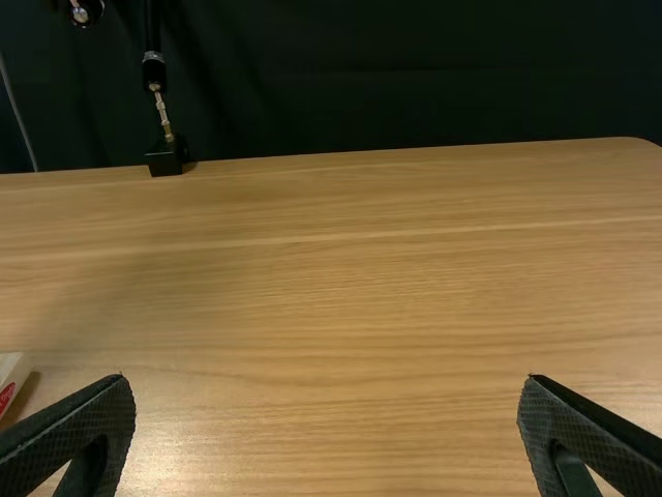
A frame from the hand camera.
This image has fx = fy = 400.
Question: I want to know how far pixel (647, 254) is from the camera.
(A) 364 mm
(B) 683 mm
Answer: A

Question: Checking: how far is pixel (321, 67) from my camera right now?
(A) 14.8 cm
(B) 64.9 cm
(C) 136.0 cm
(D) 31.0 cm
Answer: B

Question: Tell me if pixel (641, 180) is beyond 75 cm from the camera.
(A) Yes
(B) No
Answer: B

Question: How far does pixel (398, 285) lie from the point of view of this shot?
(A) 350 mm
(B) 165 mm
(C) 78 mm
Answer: A

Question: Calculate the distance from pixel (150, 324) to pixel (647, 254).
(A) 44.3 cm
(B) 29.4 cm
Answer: A

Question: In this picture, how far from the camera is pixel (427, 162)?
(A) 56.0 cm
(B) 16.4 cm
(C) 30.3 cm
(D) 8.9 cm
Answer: A

